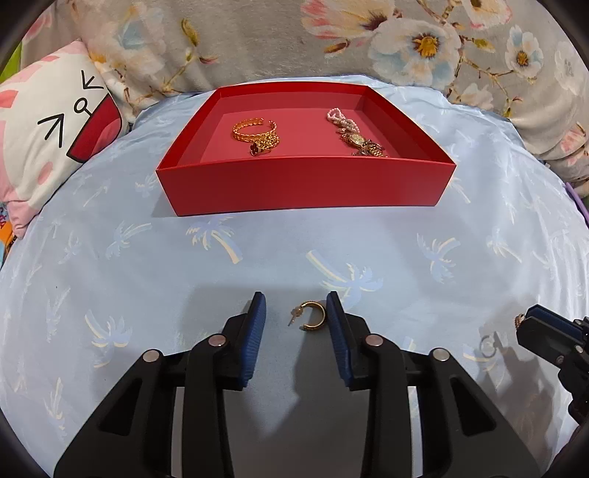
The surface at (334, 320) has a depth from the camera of 9.6 centimeters.
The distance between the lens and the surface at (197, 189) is 15.4 centimeters.
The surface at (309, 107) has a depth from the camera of 32.3 centimeters.
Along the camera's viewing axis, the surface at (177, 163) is 16.9 centimeters out.
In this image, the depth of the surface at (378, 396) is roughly 4.9 centimeters.
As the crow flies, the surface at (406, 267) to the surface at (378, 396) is 11.2 centimeters.
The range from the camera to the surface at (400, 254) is 15.1 centimeters.
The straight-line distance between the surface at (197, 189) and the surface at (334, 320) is 12.9 centimeters.
